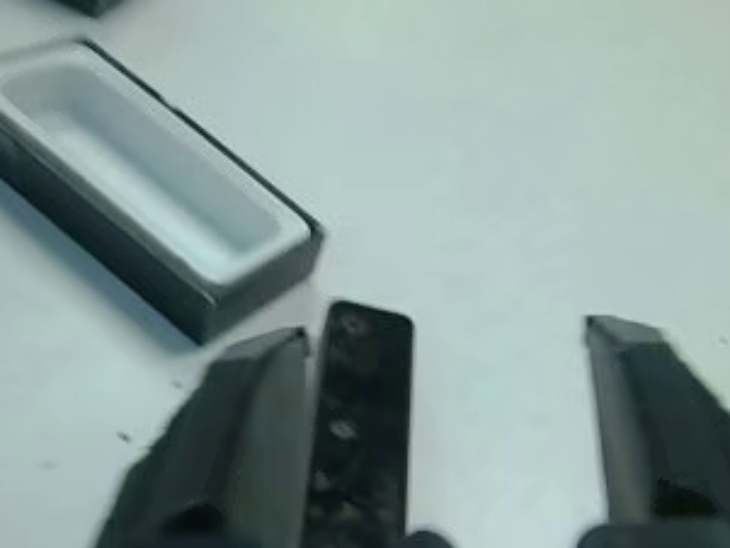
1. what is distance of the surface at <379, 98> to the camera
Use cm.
Maybe 32.9 cm.
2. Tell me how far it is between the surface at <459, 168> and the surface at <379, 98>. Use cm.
I'd say 4.9 cm.
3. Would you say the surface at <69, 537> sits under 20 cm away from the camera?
yes
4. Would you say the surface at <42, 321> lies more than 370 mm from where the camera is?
no
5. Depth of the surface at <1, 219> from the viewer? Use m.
Roughly 0.223 m.
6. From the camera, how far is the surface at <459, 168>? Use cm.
Around 31.1 cm.
